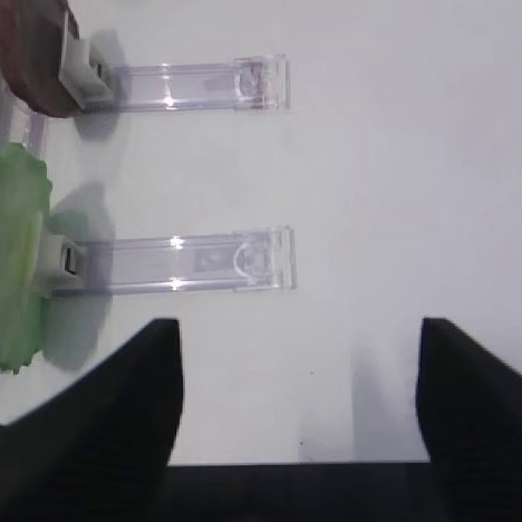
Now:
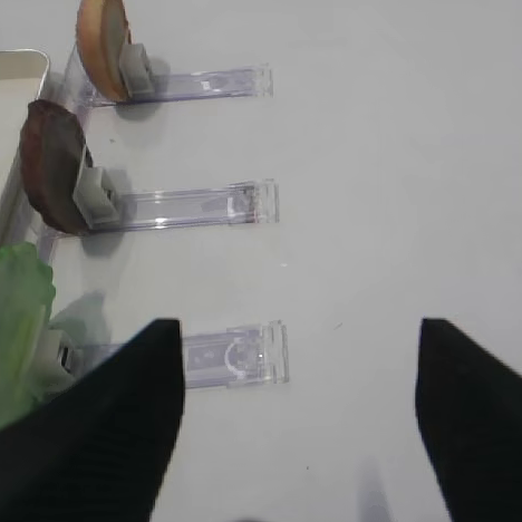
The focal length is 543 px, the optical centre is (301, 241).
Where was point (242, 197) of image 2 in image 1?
[249, 77]
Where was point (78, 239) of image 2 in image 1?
[70, 119]
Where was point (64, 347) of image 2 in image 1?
[66, 249]
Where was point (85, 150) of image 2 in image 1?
[67, 14]
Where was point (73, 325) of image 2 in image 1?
[74, 218]
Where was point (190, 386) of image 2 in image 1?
[196, 288]
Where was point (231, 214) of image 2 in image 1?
[238, 97]
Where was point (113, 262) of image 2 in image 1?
[110, 149]
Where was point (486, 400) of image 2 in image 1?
on the gripper
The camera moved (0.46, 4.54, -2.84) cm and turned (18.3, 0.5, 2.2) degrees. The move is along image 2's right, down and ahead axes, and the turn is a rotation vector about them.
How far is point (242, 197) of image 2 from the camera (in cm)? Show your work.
In image 1: (249, 77)
Lens distortion: small
With the camera's turn undone = (249, 77) rotated by (-18.3, -0.5, -2.2) degrees = (244, 257)
Shift in y = 257 - 197 = 60 px
Pixels from centre = 257 - 241 = 16 px
Depth = (focal length * move down - pixels from centre * move ahead) / shift = (543 * 4.54 - 16 * (-2.84)) / 60 = (2465.22 - (-45.44)) / 60 = 2510.66 / 60 = 41.8 cm
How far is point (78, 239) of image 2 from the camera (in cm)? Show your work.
In image 1: (70, 119)
Lens distortion: small
With the camera's turn undone = (70, 119) rotated by (-18.3, -0.5, -2.2) degrees = (67, 303)
Shift in y = 303 - 239 = 64 px
Pixels from centre = 303 - 241 = 62 px
Depth = (focal length * move down - pixels from centre * move ahead) / shift = (543 * 4.54 - 62 * (-2.84)) / 64 = (2465.22 - (-176.08)) / 64 = 2641.3 / 64 = 41.3 cm
